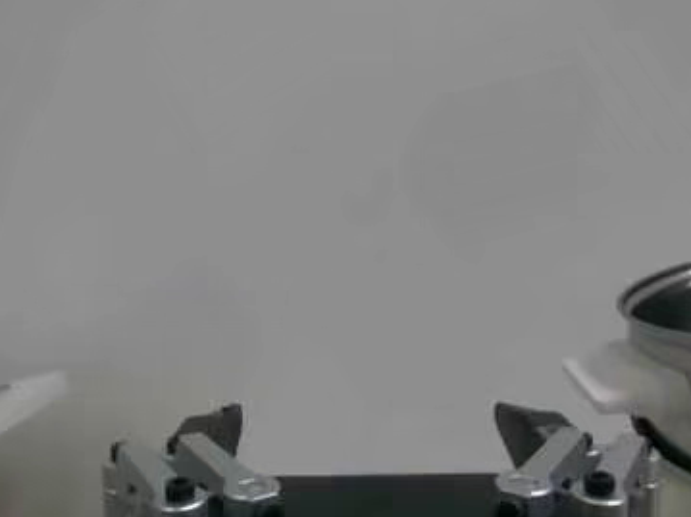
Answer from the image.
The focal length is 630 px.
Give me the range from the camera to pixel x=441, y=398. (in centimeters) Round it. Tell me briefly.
67 centimeters from the camera.
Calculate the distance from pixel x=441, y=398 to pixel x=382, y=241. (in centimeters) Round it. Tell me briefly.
Approximately 18 centimeters.
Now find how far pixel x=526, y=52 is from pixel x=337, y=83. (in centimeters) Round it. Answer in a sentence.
It comes to 19 centimeters.
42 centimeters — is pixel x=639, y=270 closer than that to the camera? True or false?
False.
